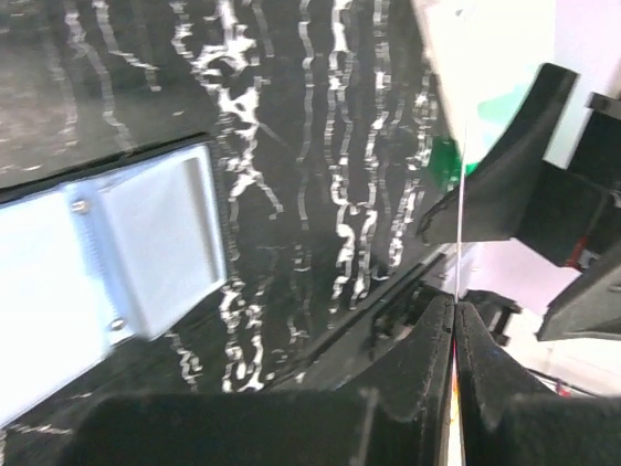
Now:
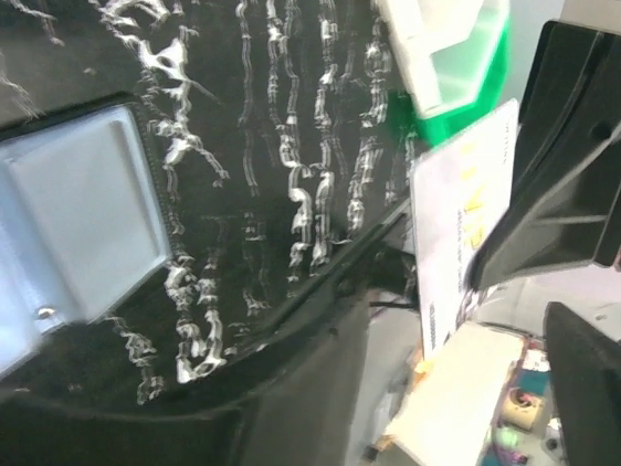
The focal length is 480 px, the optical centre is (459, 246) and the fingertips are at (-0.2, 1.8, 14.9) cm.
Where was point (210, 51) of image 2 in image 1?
[278, 98]
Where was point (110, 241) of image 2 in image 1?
[177, 264]
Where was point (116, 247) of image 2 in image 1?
[181, 270]
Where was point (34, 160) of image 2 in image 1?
[124, 189]
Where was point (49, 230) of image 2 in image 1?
[128, 251]
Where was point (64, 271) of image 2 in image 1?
[134, 290]
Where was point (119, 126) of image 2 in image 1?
[196, 162]
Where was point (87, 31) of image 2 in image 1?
[180, 80]
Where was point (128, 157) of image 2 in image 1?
[200, 189]
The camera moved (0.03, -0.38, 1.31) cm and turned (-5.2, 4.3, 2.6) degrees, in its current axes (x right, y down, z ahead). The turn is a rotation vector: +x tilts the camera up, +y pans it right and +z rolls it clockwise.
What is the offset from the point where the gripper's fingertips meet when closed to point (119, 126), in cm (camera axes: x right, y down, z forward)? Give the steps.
In image 1: (196, 162)
Lens distortion: too large to triangulate
Depth ≈ 23.7 cm
Right of the camera ≈ -17.1 cm
Down from the camera ≈ -6.0 cm
Offset = (right, down, depth) - fingertips = (-17.1, -6.0, 23.7) - (-0.2, 1.8, 14.9) = (-16.9, -7.8, 8.8) cm
Would closing now pinch that exact spot? no
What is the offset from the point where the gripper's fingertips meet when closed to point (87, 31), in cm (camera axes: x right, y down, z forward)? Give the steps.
In image 1: (180, 80)
Lens distortion: small
Corrected for the turn = (180, 80) rotated by (5.2, -4.3, -2.6) degrees = (109, 35)
Parallax in x = 109 - 87 = 22 px
Pixels from centre = 109 - 459 = -350 px
Depth = (focal length × move right - pixels from centre × move ahead) / parallax = (480 × 0.03 - (-350) × 1.31) / 22 = (14.4 - (-458.5)) / 22 = 472.9 / 22 = 21.5 cm
Right of the camera ≈ -17.0 cm
Down from the camera ≈ -9.8 cm
Offset = (right, down, depth) - fingertips = (-17.0, -9.8, 21.5) - (-0.2, 1.8, 14.9) = (-16.8, -11.6, 6.6) cm
Would closing now pinch that exact spot? no
